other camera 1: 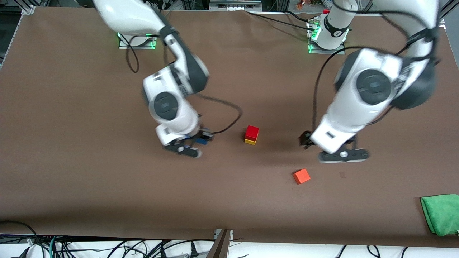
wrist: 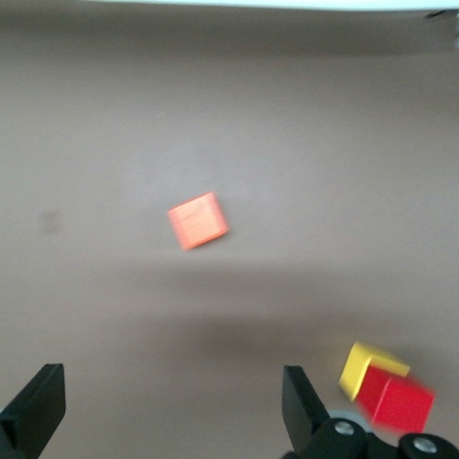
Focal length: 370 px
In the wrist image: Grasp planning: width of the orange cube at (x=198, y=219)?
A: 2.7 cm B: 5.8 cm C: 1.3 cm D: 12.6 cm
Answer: B
